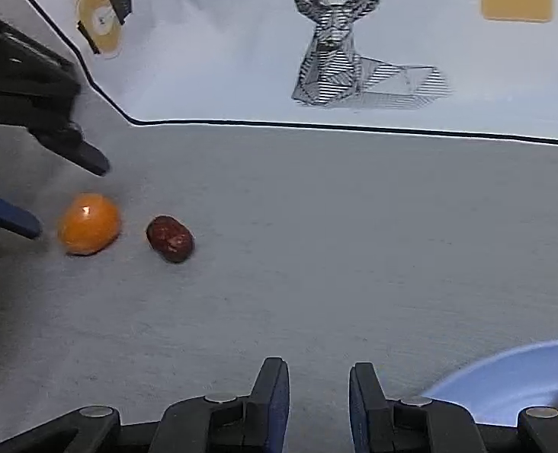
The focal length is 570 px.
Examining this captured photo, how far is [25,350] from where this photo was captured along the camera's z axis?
1.009 feet

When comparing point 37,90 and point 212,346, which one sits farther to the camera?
point 212,346

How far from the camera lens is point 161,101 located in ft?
1.595

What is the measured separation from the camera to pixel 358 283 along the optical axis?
0.304 m

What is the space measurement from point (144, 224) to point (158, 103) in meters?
0.154

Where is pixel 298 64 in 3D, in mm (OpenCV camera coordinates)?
(15, -139, 475)

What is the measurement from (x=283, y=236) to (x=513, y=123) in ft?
0.615

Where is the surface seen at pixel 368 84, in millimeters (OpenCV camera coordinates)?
(70, -113, 442)

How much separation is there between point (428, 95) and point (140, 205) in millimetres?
229

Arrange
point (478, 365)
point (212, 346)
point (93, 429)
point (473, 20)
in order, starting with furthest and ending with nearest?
point (473, 20)
point (212, 346)
point (478, 365)
point (93, 429)

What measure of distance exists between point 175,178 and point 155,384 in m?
0.174

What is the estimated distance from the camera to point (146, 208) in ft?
1.263

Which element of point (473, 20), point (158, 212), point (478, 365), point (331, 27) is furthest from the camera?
point (331, 27)

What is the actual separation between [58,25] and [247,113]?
0.172m

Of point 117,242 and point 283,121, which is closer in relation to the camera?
point 117,242

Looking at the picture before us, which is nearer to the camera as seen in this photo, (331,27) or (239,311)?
(239,311)

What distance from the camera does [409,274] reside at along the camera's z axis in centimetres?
30.1

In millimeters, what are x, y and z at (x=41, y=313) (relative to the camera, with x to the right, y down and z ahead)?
(-147, 53, 329)

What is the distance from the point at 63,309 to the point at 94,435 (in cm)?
26.4

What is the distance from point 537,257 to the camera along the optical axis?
291 millimetres

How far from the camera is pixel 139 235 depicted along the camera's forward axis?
14.42 inches

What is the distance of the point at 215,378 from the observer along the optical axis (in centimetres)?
27.3

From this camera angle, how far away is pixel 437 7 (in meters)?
0.440
